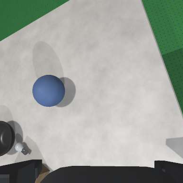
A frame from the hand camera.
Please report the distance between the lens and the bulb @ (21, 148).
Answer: About 15.5 inches from the camera.
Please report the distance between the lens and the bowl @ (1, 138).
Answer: About 17.3 inches from the camera.
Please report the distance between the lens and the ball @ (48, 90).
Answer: About 13.1 inches from the camera.
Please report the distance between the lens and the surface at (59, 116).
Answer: About 15.1 inches from the camera.
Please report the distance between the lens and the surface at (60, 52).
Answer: About 16.2 inches from the camera.
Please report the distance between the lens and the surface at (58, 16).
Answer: About 17.0 inches from the camera.
